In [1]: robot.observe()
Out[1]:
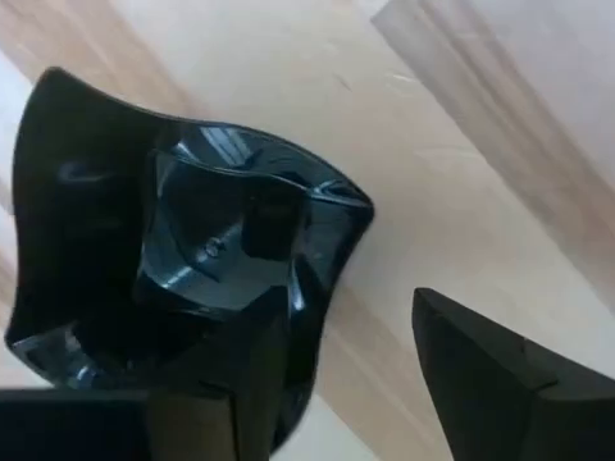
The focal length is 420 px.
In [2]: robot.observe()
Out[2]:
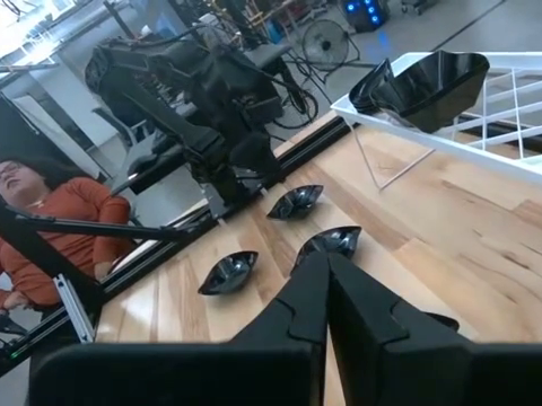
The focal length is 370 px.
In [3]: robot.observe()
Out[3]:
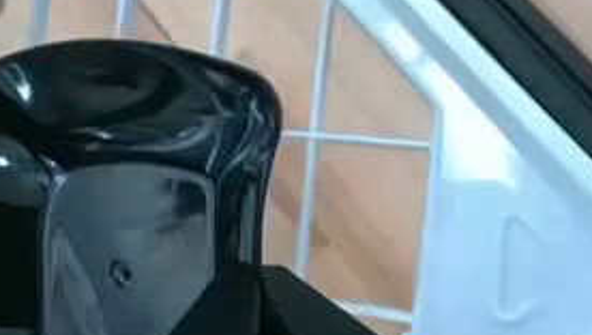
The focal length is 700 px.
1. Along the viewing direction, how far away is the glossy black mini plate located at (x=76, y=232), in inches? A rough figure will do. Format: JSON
{"answer_in": 5}
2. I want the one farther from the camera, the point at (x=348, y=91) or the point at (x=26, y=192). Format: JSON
{"answer": "point at (x=348, y=91)"}
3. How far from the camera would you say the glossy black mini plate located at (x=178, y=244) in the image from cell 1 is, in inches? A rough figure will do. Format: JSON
{"answer_in": 5}
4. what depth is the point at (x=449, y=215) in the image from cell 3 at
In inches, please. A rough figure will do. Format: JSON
{"answer_in": 6}
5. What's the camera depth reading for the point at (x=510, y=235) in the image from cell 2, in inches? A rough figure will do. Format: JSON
{"answer_in": 14}
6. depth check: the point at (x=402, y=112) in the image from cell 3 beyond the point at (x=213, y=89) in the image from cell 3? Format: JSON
{"answer": true}
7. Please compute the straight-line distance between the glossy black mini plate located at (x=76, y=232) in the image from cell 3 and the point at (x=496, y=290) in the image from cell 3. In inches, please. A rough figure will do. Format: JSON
{"answer_in": 3}
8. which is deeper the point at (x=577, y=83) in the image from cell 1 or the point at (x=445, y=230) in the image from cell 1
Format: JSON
{"answer": "point at (x=445, y=230) in the image from cell 1"}
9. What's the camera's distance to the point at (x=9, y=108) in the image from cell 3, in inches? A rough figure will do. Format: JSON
{"answer_in": 5}
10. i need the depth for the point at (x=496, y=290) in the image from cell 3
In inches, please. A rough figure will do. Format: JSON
{"answer_in": 6}
